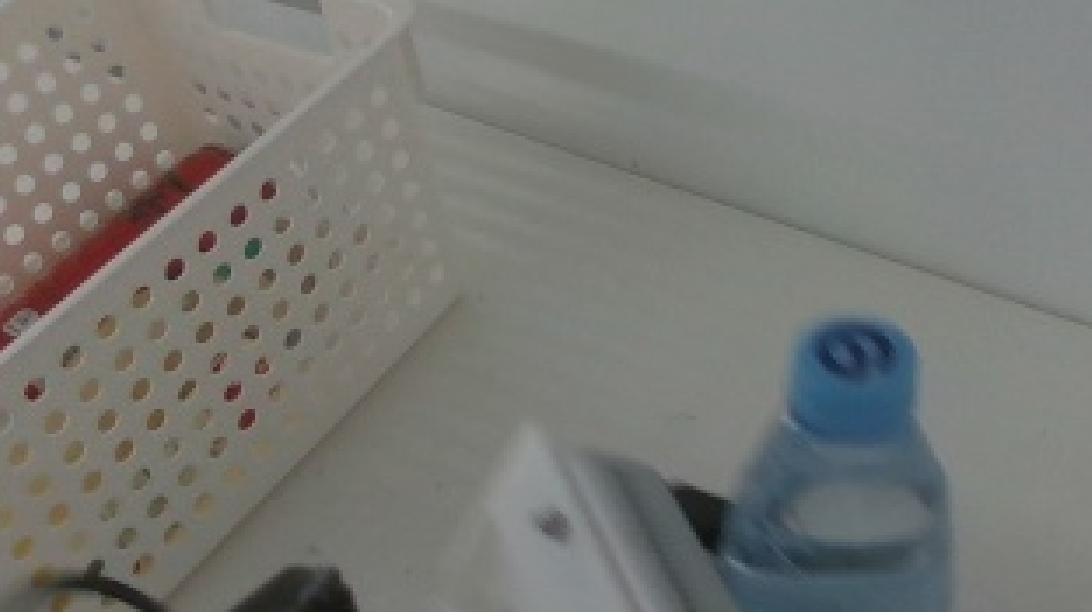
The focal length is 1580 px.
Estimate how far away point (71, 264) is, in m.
0.704
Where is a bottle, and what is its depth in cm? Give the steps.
Position in the image: (838, 526)
Endpoints: (736, 501), (946, 501)
Size in pixels = 946 - 736 = 210 px
Actual size ≈ 5.5 cm
Depth = focal length · actual size / size in pixels = 1580 · 5.5 / 210 = 41.4 cm
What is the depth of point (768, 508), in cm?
41.3
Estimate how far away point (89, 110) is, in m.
0.687
